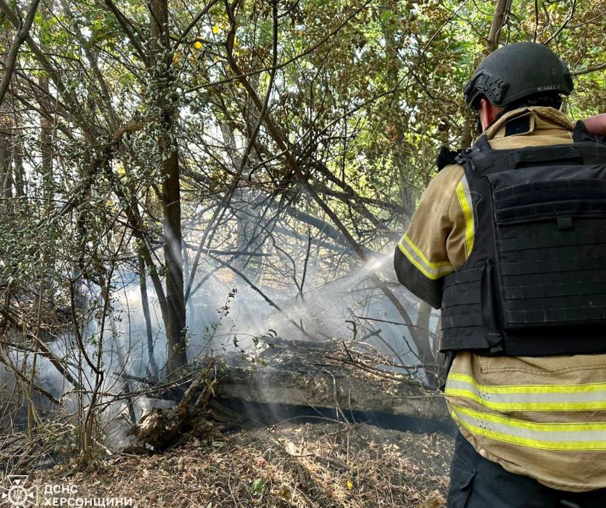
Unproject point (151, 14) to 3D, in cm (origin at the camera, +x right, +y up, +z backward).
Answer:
(-111, 176, -360)

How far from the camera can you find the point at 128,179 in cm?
324

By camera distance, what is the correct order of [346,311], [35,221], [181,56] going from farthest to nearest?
[346,311], [181,56], [35,221]

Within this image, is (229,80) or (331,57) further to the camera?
(331,57)

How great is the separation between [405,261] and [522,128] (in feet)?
2.06

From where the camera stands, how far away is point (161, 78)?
133 inches

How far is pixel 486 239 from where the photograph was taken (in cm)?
158

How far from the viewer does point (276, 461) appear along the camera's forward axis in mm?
3214

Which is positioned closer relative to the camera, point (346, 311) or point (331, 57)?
point (331, 57)

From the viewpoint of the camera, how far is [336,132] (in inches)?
185

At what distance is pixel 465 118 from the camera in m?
4.16

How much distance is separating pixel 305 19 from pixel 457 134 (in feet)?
5.69

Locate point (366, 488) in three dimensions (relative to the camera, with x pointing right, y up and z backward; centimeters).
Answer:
(39, -144, -298)

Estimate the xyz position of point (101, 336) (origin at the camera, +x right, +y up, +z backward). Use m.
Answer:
(-1.34, -0.55, -3.24)

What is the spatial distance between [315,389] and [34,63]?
358cm

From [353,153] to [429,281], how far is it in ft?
10.7

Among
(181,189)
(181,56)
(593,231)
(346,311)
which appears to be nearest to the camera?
(593,231)

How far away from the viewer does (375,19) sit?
4449 mm

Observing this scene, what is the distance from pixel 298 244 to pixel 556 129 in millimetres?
3896

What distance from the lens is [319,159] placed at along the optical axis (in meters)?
4.76

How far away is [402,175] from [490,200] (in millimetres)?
3463

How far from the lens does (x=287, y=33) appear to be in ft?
15.7

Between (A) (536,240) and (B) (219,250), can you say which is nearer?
(A) (536,240)
